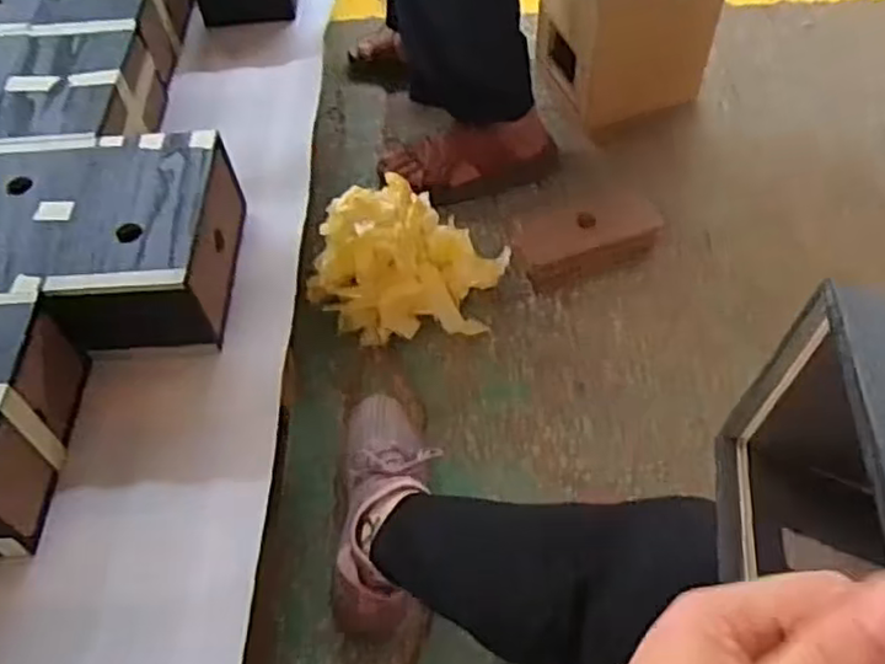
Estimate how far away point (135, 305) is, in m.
0.795
